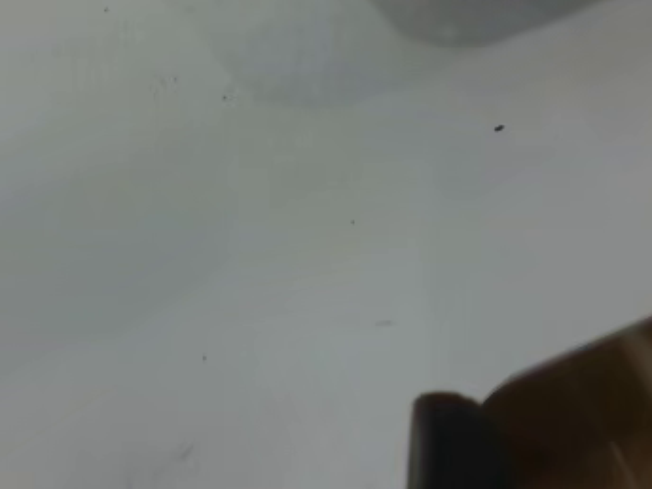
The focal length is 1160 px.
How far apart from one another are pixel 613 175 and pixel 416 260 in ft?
0.275

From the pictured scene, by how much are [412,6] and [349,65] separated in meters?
0.037

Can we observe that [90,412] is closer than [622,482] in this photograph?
Yes

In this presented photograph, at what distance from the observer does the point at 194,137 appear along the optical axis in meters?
0.451

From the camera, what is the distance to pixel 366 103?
45.9cm

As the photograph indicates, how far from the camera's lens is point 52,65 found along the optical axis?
1.500ft

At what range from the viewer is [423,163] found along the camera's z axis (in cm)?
45.2

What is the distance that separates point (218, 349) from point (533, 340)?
0.115 m

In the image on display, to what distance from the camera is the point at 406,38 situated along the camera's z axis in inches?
18.41

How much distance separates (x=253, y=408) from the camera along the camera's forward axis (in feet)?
1.378

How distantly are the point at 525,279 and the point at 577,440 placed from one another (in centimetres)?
82.1

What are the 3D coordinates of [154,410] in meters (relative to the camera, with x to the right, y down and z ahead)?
(-0.062, 0.060, 0.418)

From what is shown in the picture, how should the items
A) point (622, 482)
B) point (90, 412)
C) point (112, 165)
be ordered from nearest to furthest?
point (90, 412) < point (112, 165) < point (622, 482)

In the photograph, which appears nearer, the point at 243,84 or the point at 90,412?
the point at 90,412

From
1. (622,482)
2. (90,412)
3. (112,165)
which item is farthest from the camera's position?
(622,482)

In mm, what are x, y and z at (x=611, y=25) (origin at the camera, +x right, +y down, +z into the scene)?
(114, -88, 473)

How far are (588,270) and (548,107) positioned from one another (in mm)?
67

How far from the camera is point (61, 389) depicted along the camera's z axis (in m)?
0.419

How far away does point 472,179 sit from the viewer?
451mm

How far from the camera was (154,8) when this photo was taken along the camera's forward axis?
467mm

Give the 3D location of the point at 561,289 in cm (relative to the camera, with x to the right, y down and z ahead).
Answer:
(8.7, 1.6, 43.9)

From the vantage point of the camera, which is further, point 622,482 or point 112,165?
point 622,482

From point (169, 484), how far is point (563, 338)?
6.00 inches
